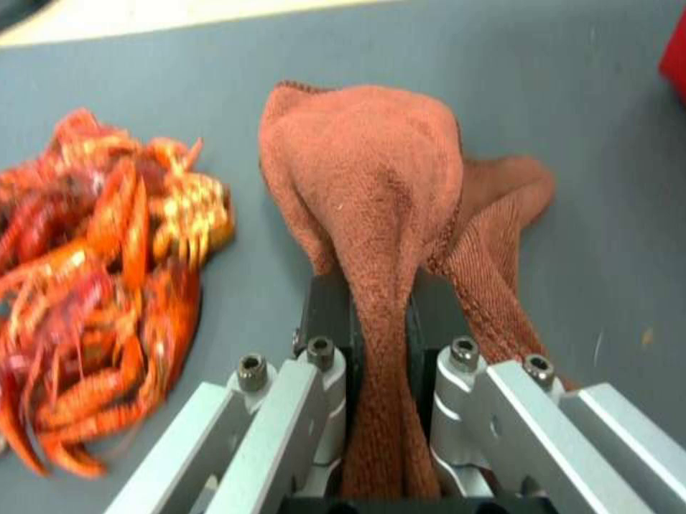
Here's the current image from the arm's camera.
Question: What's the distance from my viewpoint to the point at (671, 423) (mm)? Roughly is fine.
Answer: 129

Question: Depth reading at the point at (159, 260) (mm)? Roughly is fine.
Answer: 182

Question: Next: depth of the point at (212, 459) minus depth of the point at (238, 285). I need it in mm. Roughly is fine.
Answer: -128

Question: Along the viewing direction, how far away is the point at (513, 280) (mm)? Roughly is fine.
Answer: 158

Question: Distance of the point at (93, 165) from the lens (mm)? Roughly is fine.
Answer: 212

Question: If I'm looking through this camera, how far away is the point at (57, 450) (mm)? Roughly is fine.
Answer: 152

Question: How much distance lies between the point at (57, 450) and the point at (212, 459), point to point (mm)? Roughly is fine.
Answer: 130

